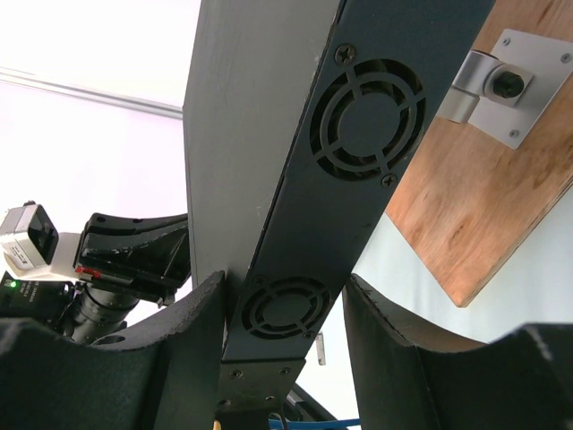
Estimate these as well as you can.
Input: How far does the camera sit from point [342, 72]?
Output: roughly 9.3cm
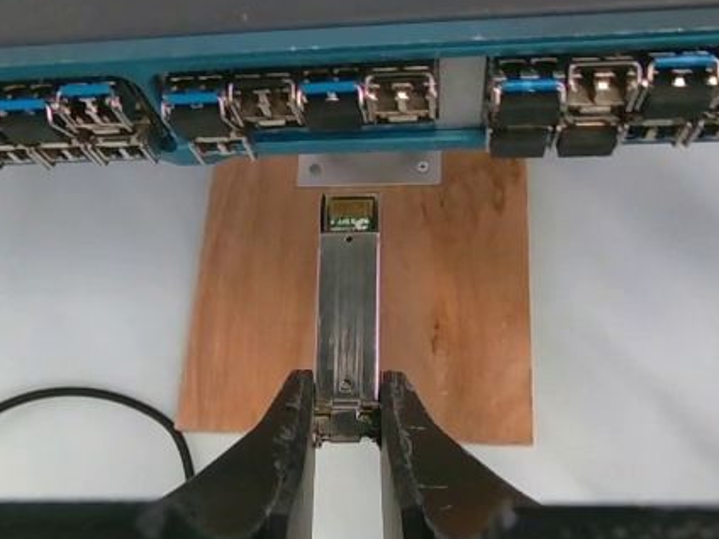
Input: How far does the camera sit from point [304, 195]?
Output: roughly 45.5cm
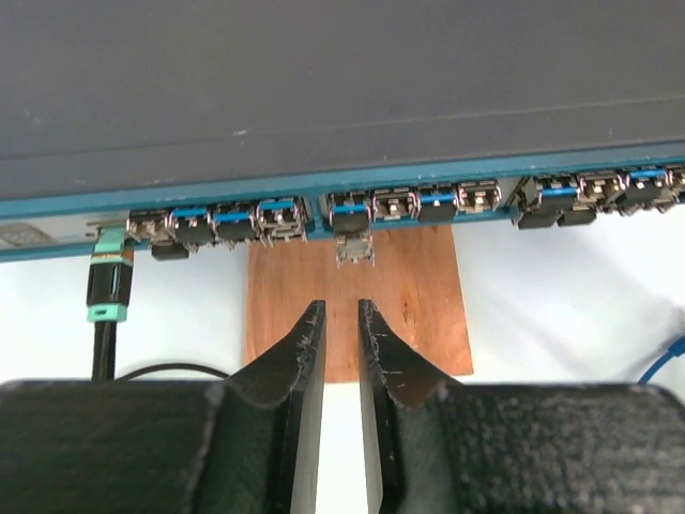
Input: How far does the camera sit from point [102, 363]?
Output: roughly 13.9cm
